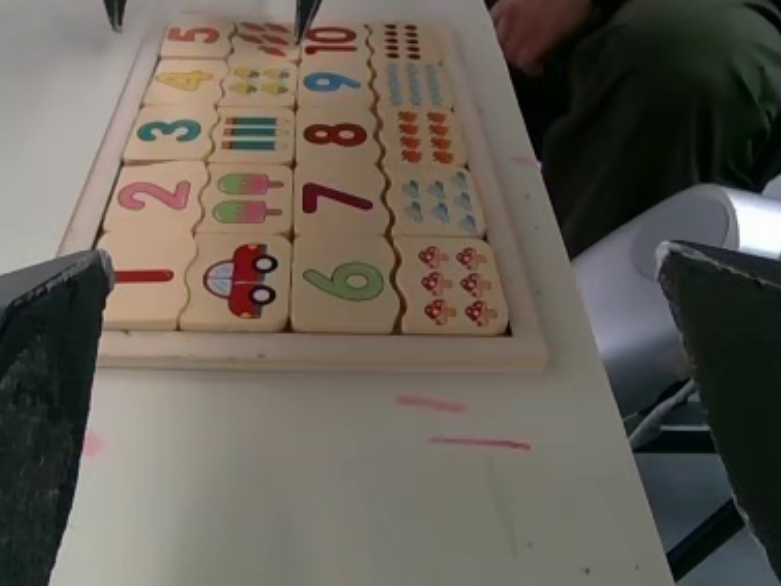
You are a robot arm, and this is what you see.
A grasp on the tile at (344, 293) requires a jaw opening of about 2.6cm.
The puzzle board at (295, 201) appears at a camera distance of 24.8cm.
